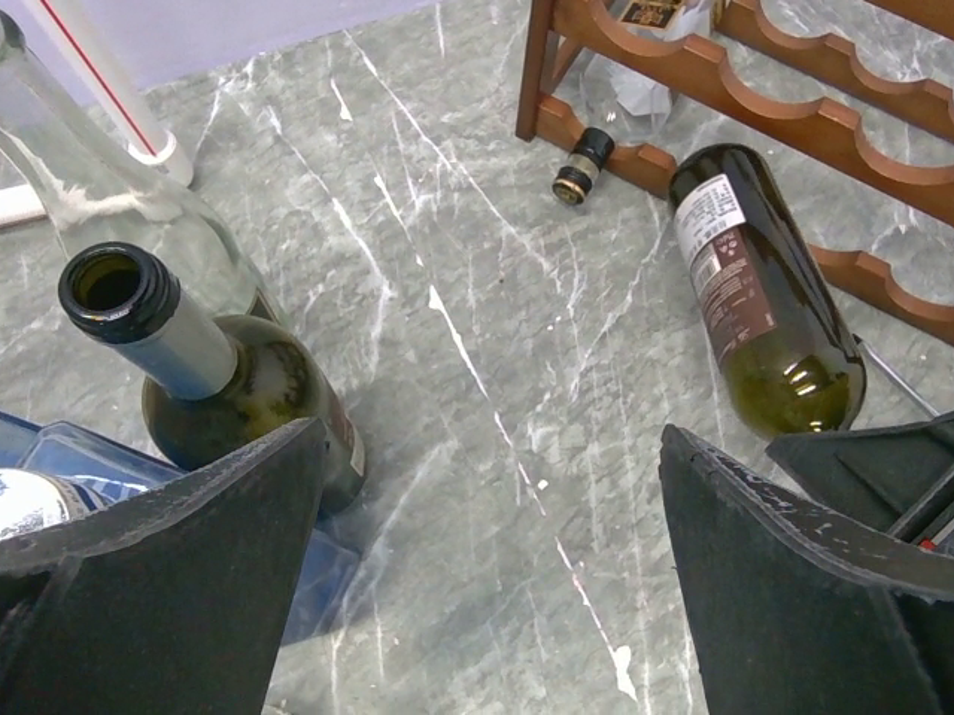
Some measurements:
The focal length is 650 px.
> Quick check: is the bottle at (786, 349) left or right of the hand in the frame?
right
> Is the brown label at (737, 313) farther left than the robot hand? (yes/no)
No.
